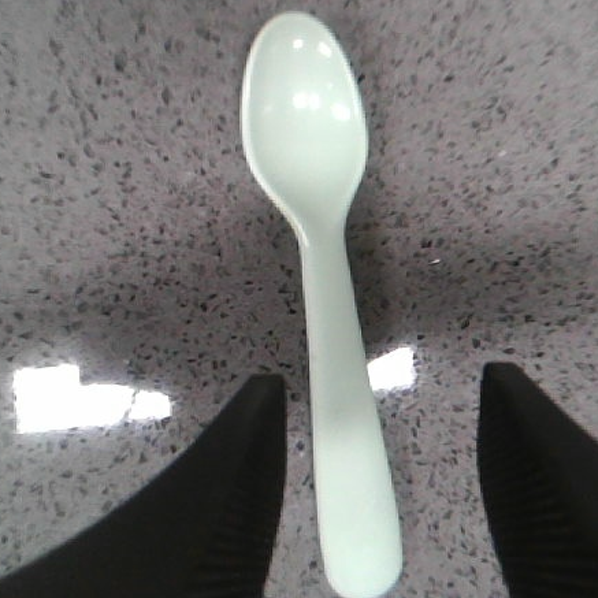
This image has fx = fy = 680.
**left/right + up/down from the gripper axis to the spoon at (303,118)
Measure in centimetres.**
1.9 centimetres left, then 3.7 centimetres up

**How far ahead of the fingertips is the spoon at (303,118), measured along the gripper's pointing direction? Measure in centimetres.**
8.0 centimetres

